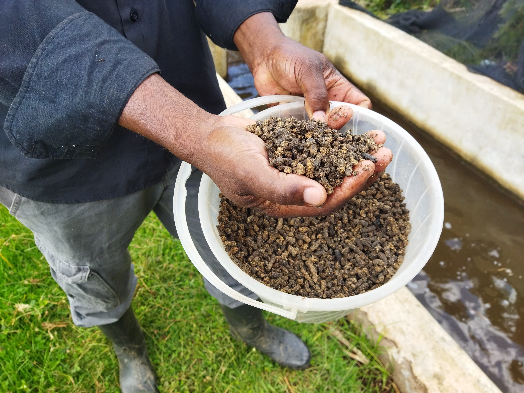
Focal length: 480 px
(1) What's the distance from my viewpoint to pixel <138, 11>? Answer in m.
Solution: 0.883 m
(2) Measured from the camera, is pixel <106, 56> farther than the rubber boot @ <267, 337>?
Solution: No
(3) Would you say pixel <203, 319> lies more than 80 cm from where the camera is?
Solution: Yes
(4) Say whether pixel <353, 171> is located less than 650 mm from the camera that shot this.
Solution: No
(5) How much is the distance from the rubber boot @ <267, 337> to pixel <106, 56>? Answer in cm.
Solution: 87.7 cm
